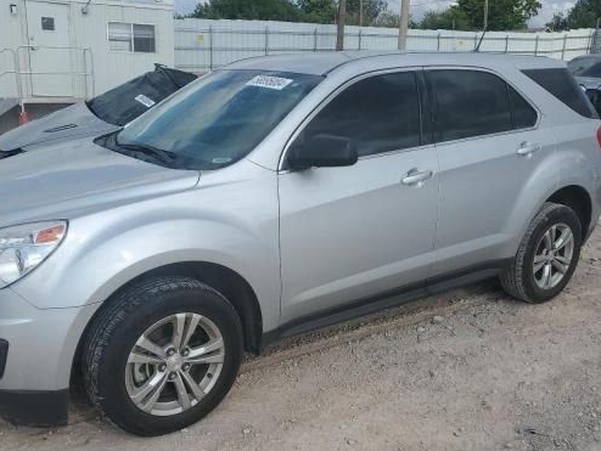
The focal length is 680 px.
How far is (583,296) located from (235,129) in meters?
3.17

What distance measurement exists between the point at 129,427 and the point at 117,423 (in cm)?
6

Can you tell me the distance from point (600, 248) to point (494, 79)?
9.27ft

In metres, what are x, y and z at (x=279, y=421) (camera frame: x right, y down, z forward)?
(-0.11, 1.00, 3.43)

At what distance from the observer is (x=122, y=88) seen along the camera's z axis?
29.1ft

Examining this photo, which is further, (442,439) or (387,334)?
(387,334)

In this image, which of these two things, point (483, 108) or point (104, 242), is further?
point (483, 108)

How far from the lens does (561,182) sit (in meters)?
4.76

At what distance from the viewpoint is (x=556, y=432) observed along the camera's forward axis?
11.1 ft

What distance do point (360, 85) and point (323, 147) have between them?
2.21 ft

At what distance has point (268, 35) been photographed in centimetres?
2473

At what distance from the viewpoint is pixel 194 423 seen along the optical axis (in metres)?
3.34

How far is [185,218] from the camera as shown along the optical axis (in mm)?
3139

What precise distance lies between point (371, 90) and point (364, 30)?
25370 millimetres

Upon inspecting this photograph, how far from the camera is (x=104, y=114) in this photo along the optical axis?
8.13m

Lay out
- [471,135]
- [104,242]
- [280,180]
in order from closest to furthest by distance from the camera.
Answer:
[104,242], [280,180], [471,135]

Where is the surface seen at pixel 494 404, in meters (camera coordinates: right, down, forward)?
(1.04, 0.96, 3.64)

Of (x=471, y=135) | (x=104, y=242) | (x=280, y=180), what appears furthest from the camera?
(x=471, y=135)

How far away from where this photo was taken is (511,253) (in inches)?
184

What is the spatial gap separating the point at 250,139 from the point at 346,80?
670mm

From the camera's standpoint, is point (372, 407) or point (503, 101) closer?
point (372, 407)

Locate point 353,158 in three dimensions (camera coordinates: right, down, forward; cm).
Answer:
(26, -33, 342)

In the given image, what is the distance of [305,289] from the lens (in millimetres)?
3602
